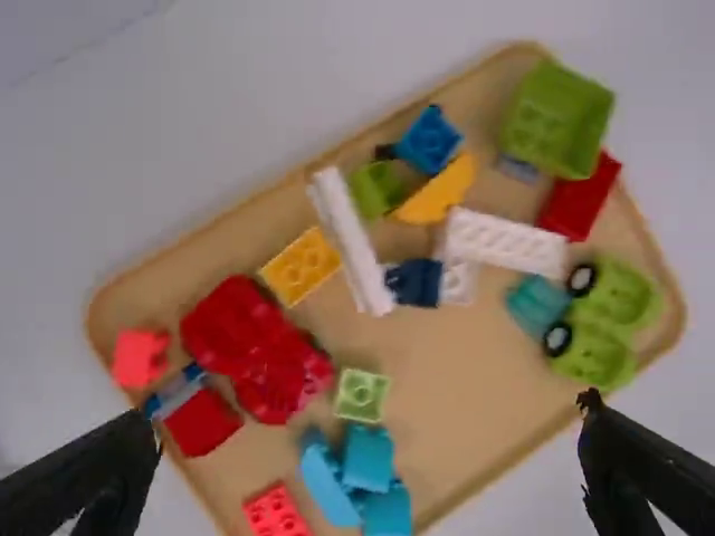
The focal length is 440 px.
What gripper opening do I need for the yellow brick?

Around 1.3in.

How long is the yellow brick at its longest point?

Around 1.9in.

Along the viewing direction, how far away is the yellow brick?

Around 11.1in.

